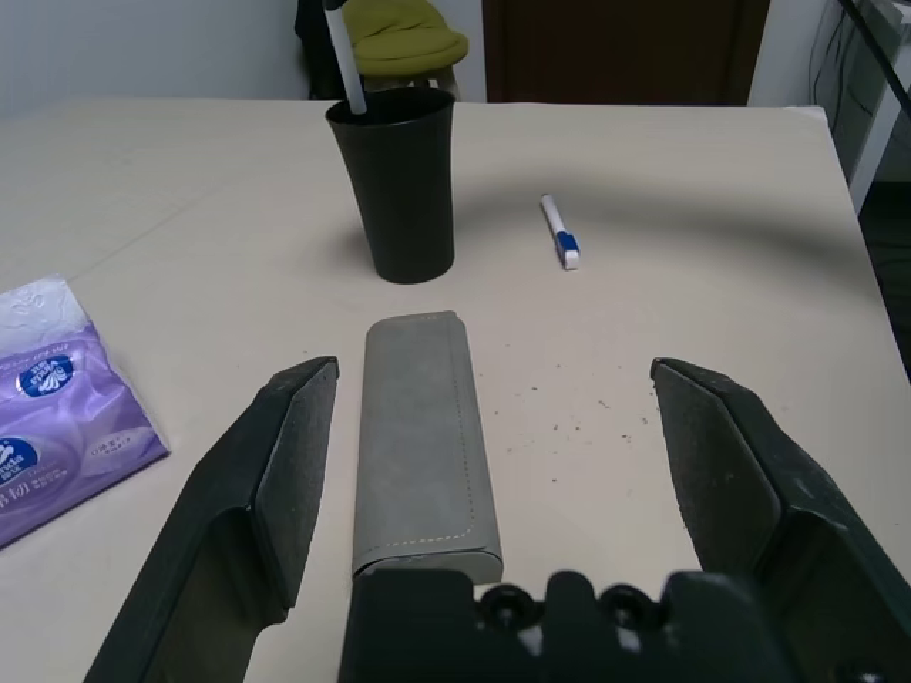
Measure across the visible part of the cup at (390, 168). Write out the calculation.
Physical span: about 13.0 cm
Edge pixels: (390, 90), (390, 281)
Span in pixels = 281 - 90 = 191 px
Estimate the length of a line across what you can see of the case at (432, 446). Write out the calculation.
Physical span: about 5.6 cm
Edge pixels: (360, 443), (485, 449)
Span in pixels = sqrt((485 - 360)^2 + (449 - 443)^2) = 125 px
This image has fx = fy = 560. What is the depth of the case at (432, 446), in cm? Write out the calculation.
Distance from the camera = focal length * physical span / span in pixels = 560 * 5.6 / 125 = 25.1 cm
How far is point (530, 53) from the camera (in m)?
2.384
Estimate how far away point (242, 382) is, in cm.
33.6
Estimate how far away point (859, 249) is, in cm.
37.2
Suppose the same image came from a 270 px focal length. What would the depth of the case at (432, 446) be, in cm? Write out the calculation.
Distance from the camera = focal length * physical span / span in pixels = 270 * 5.6 / 125 = 12.1 cm
